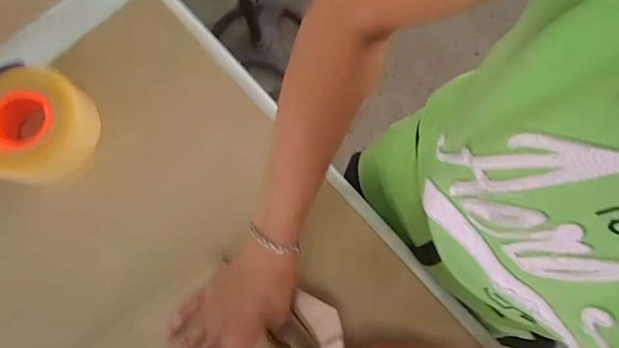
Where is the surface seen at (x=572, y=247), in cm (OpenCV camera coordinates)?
(13.9, 3.9, 20.3)

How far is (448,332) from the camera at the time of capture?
0.428 m

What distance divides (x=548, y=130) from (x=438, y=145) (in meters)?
0.134

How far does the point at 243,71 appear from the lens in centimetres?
50.8

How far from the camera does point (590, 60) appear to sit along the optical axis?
0.495 ft

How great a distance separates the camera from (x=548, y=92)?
17.0 cm

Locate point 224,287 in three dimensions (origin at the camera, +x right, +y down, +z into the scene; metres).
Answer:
(-0.080, 0.107, 0.374)

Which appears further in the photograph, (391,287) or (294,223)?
(391,287)

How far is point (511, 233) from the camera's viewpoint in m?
0.228

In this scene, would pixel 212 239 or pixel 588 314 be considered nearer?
pixel 588 314

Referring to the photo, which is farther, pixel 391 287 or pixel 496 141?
pixel 391 287

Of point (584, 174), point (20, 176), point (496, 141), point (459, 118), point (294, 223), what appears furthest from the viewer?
point (20, 176)

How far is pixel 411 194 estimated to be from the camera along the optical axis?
44.8cm

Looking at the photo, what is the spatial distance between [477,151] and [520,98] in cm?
4.2

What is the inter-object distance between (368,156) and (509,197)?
1.100ft

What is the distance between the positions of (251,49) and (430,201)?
1077mm

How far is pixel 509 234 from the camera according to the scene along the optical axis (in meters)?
0.230

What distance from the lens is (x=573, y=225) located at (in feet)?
0.641

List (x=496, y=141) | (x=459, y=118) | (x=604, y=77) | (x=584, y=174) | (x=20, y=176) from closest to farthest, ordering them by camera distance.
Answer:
(x=604, y=77), (x=584, y=174), (x=496, y=141), (x=459, y=118), (x=20, y=176)

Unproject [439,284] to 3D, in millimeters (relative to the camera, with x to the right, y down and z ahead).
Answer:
(145, 122, 432)

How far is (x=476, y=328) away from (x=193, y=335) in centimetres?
29.9

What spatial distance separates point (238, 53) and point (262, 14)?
0.493 feet

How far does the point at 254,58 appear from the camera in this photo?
126.7 centimetres
